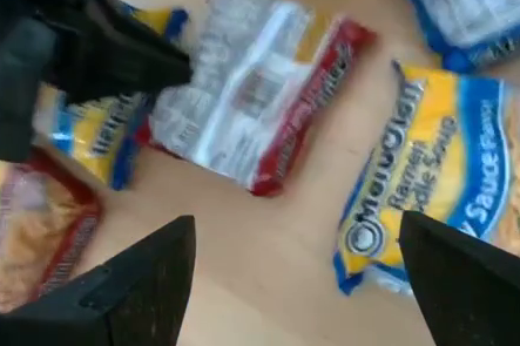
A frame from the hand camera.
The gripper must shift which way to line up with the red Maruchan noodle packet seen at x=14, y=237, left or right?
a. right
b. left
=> b.
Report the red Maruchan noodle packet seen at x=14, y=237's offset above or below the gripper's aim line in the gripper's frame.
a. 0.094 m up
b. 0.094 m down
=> b.
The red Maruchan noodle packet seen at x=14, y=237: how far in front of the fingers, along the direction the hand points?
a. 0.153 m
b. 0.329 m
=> a.
